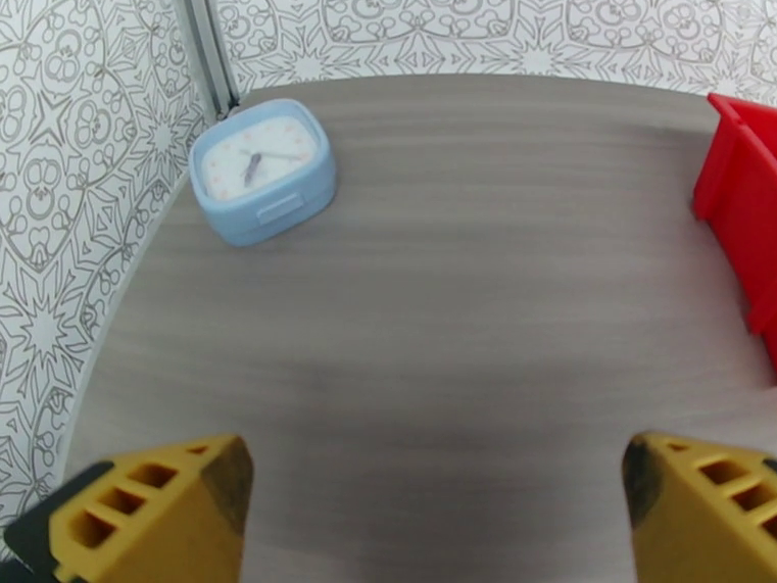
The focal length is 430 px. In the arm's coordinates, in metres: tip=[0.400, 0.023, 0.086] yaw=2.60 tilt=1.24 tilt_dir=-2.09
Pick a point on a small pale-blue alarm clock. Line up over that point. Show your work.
Small pale-blue alarm clock: pixel (263, 171)
Where the gripper would land: (439, 517)
Offset right in the image ≈ -0.103 m
Offset up in the image ≈ 0.182 m
Image right, in the arm's axes = (cos(yaw), sin(yaw)) = (cos(2.60), sin(2.60)) = (-0.857, 0.516)
Image up, in the arm's axes = (-sin(yaw), cos(yaw)) = (-0.516, -0.857)
Move = offset right · image right + offset up · image up = -0.103 · (-0.857, 0.516) + 0.182 · (-0.516, -0.857) = (-0.006, -0.209) m
Target = tip + move = (0.400, 0.023) + (-0.006, -0.209) = (0.394, -0.186) m
Distance to move = √((-0.006)² + (-0.209)²) = 0.209 m
Lined up before the move (within 0.02 m)? 0.209 ≥ 0.02, so no
